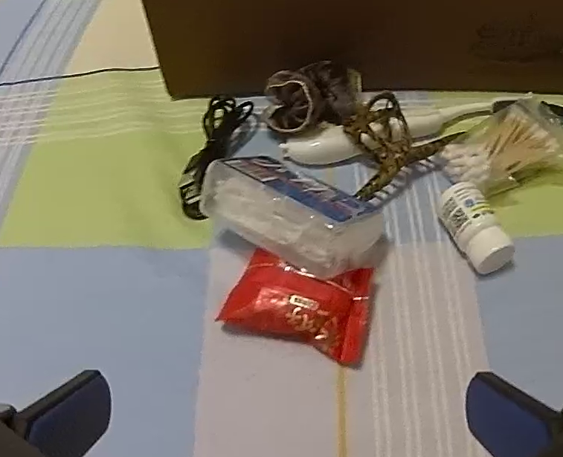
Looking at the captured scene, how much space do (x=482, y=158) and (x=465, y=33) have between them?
0.319 feet

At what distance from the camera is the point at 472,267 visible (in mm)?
297

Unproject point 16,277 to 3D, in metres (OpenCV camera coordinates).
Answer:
(-0.163, 0.029, 0.312)

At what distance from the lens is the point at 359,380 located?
0.26 m

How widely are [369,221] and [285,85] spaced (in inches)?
4.32

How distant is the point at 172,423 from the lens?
0.836 feet

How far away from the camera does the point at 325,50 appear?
14.24 inches

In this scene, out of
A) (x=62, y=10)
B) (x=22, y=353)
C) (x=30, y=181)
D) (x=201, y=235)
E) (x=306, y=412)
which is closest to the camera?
(x=306, y=412)

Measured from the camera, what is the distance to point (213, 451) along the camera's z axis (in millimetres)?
245

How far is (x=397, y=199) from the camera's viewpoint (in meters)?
0.33

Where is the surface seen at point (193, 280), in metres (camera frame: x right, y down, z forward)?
(-0.049, 0.029, 0.304)

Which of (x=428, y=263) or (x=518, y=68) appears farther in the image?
(x=518, y=68)

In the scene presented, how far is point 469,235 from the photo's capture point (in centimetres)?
28.6

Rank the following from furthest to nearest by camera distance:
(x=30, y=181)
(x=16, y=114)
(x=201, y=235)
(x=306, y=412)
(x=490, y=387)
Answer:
(x=16, y=114), (x=30, y=181), (x=201, y=235), (x=306, y=412), (x=490, y=387)

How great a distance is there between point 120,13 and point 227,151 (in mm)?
226

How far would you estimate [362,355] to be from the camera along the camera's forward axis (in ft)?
0.89

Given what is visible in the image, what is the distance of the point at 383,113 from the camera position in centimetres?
33.2

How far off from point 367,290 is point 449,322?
4.8cm

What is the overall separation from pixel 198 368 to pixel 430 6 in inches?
10.24

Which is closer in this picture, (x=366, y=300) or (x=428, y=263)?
(x=366, y=300)

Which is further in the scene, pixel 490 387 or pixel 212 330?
pixel 212 330

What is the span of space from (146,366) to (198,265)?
66 millimetres

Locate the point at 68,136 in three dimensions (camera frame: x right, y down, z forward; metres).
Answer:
(-0.158, -0.069, 0.384)
